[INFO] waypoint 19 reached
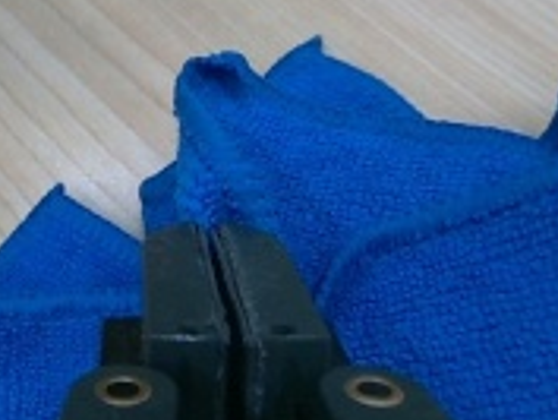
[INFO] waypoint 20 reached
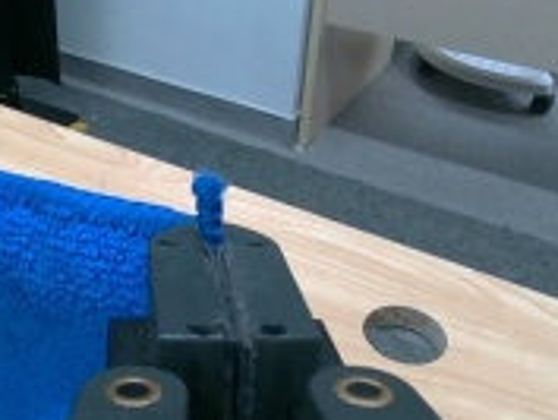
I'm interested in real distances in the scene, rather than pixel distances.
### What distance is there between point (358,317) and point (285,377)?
Measured point to point, point (358,317) and point (285,377) are 38.0 cm apart.

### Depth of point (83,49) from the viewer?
The range from the camera to point (83,49) is 196.4 cm.

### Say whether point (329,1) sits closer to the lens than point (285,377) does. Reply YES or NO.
NO.

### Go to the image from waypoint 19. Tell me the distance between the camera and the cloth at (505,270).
From the lens, the cloth at (505,270) is about 11.0 cm away.

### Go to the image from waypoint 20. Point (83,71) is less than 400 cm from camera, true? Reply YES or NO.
YES.

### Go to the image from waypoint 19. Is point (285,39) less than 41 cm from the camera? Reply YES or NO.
YES.

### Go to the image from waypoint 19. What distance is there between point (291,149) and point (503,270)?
The distance from point (291,149) to point (503,270) is 4.8 cm.

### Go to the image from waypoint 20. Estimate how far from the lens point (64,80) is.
From the lens, point (64,80) is about 198.6 cm away.

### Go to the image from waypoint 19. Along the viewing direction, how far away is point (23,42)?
Point (23,42) appears at a camera distance of 19.9 cm.

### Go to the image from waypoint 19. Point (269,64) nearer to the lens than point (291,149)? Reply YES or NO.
NO.

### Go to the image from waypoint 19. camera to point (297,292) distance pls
Along the camera's viewing axis, point (297,292) is 8.8 cm out.

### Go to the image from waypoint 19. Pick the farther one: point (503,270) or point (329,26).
For point (503,270) versus point (329,26), the deeper object is point (329,26).

